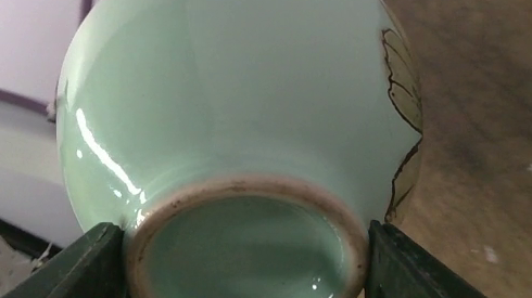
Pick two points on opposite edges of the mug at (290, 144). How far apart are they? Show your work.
Physical span ≈ 9.2 cm
Opposite edges: (59, 144), (419, 144)
Span in the image = 419 − 59 = 360 px
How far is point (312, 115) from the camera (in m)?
0.089
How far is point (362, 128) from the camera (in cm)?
9.4
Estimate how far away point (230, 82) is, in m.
0.089
